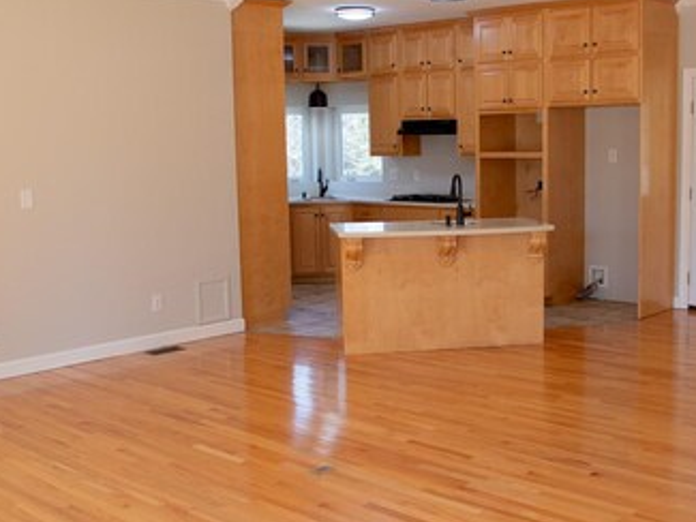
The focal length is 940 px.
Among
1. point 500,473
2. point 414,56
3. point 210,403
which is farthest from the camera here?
point 414,56

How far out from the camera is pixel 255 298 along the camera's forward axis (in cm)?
788

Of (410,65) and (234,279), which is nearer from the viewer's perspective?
(234,279)

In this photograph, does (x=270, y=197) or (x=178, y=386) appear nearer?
(x=178, y=386)

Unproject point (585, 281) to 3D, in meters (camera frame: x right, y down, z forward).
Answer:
(2.23, 0.19, 8.68)

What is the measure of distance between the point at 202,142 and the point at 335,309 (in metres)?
2.06

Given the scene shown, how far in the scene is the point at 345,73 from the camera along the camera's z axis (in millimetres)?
10188

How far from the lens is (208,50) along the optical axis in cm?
740

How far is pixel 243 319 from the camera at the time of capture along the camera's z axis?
7808 millimetres

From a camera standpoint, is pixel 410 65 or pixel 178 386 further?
pixel 410 65

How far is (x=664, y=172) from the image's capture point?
7804 millimetres

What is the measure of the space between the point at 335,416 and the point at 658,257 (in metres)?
3.83

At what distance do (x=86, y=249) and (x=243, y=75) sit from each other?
6.36 ft

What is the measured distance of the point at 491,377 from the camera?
6.01 m

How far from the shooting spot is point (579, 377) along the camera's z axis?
233 inches

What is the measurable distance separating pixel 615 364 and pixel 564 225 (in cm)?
238

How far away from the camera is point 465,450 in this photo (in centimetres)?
465

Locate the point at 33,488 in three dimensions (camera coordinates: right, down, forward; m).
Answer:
(-1.42, 1.03, 4.40)

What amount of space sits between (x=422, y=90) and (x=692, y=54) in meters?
2.77

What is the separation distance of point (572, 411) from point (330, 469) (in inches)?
60.9

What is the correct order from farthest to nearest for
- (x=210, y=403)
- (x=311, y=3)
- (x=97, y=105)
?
(x=311, y=3)
(x=97, y=105)
(x=210, y=403)

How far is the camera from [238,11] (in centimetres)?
761

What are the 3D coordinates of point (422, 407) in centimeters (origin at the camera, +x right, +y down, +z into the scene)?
(43, 85, 540)
